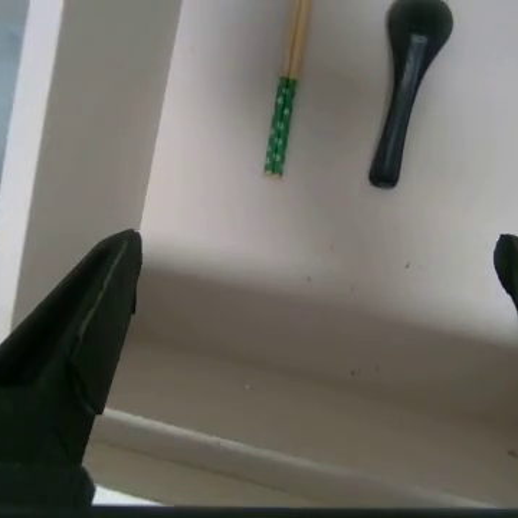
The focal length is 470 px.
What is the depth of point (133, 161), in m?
0.346
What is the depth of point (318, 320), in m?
0.381
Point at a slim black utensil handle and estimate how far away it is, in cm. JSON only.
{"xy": [390, 151], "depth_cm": 35.5}
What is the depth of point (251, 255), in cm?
38.2
